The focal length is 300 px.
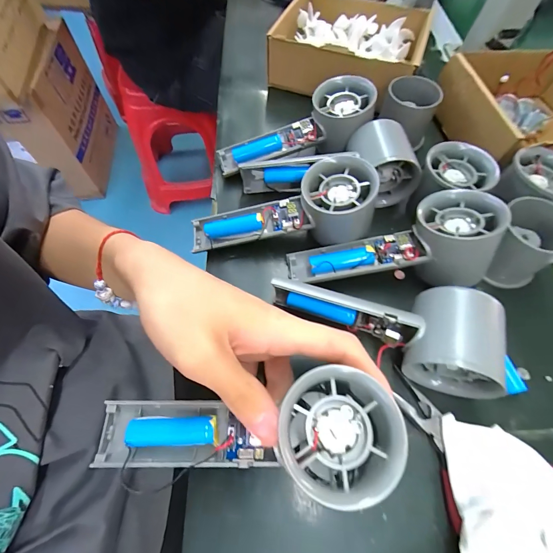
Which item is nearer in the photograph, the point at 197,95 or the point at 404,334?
the point at 404,334

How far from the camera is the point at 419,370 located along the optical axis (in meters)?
0.22

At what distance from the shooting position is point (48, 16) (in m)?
1.00

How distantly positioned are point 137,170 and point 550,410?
66.57 inches

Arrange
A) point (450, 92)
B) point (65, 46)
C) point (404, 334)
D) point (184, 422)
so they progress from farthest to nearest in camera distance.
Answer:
1. point (65, 46)
2. point (450, 92)
3. point (404, 334)
4. point (184, 422)

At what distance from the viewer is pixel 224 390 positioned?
0.15 m

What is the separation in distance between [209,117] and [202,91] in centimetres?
18.5

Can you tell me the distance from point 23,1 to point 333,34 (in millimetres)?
1056

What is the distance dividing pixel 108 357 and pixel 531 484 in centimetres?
36.6

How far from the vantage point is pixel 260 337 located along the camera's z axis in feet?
0.53

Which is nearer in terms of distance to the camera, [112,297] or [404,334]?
[404,334]

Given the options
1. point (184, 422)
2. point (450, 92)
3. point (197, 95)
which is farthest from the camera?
point (197, 95)

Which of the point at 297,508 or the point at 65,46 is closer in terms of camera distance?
the point at 297,508

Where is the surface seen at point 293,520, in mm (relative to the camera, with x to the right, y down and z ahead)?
(10, 150, 188)

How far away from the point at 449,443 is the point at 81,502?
306 millimetres

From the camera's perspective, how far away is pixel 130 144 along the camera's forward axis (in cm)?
142.2

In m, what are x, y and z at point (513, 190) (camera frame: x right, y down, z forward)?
(0.188, -0.068, 0.241)

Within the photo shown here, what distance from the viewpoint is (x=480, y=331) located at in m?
0.18

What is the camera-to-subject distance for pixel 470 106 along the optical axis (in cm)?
34.9

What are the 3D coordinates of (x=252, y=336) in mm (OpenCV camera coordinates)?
(-12, 32, 160)

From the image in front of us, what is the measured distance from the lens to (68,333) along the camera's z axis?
11.79 inches

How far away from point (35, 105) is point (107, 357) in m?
0.93

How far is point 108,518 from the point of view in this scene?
272mm
